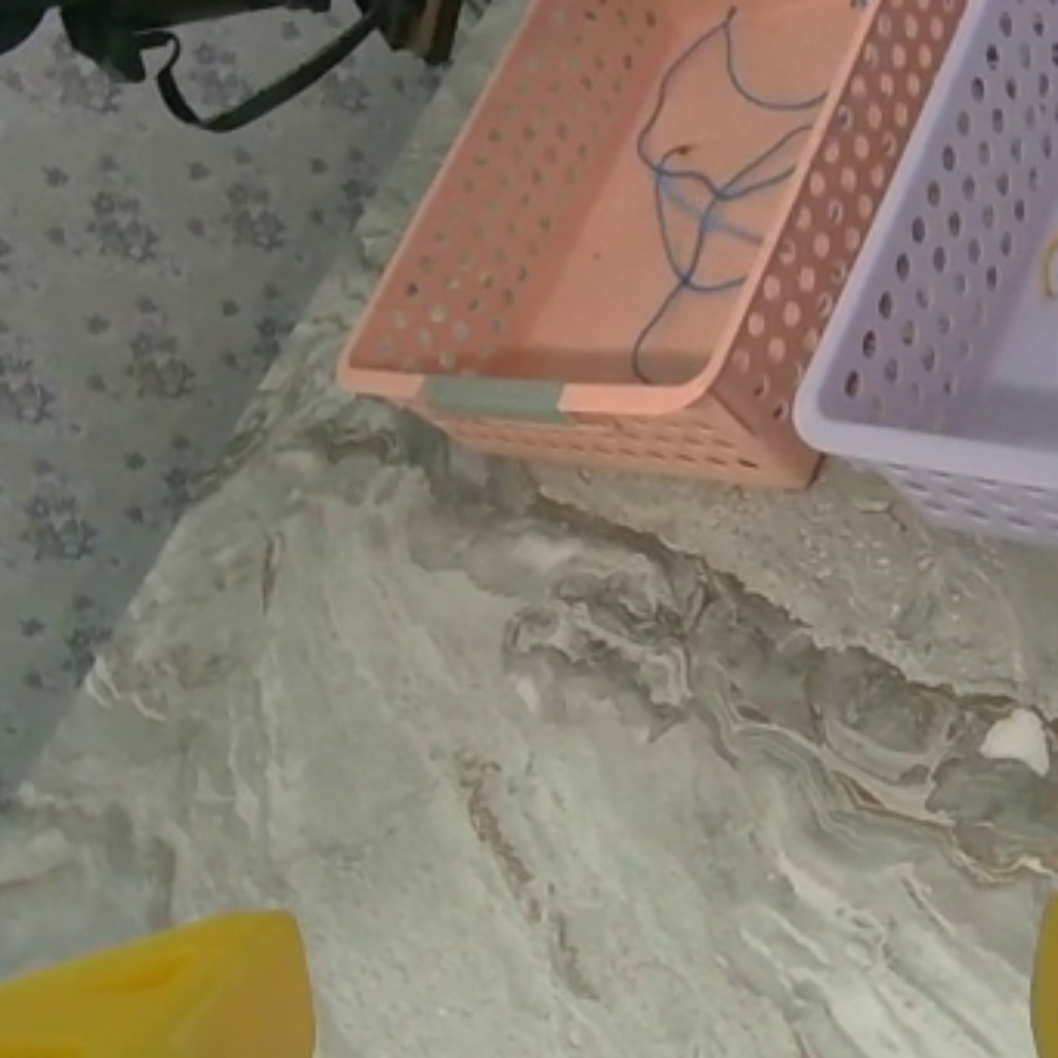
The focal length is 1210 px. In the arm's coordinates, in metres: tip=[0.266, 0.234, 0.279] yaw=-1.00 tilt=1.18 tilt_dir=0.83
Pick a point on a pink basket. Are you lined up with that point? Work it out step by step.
Pink basket: pixel (595, 394)
Spot straight below the gripper: right of the picture
Offset right in the picture ~ -0.131 m
Offset up in the picture ~ 0.257 m
Picture right, in the arm's axes = (cos(yaw), sin(yaw)) = (cos(-1.00), sin(-1.00)) = (0.540, -0.841)
Picture up, in the arm's axes = (-sin(yaw), cos(yaw)) = (0.841, 0.540)
Move = offset right * picture right + offset up * picture up = -0.131 * (0.540, -0.841) + 0.257 * (0.841, 0.540) = (0.145, 0.249) m
Goal = tip + move = (0.266, 0.234) + (0.145, 0.249) = (0.411, 0.483) m
Distance to move = sqrt(0.145**2 + 0.249**2) = 0.288 m
Lined up (within 0.02 m)? 0.288 >= 0.02, so no
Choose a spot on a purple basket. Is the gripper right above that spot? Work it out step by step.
Purple basket: pixel (963, 103)
Spot straight below the gripper: right of the picture
Offset right in the picture ~ 0.012 m (measured parallel to the ground, though from here the point appears left of the landing spot)
Offset up in the picture ~ 0.318 m
Picture right, in the arm's axes = (cos(yaw), sin(yaw)) = (cos(-1.00), sin(-1.00)) = (0.540, -0.841)
Picture up, in the arm's axes = (-sin(yaw), cos(yaw)) = (0.841, 0.540)
Move = offset right * picture right + offset up * picture up = 0.012 * (0.540, -0.841) + 0.318 * (0.841, 0.540) = (0.274, 0.162) m
Goal = tip + move = (0.266, 0.234) + (0.274, 0.162) = (0.540, 0.396) m
Distance to move = sqrt(0.274**2 + 0.162**2) = 0.318 m
Lined up (within 0.02 m)? 0.318 >= 0.02, so no
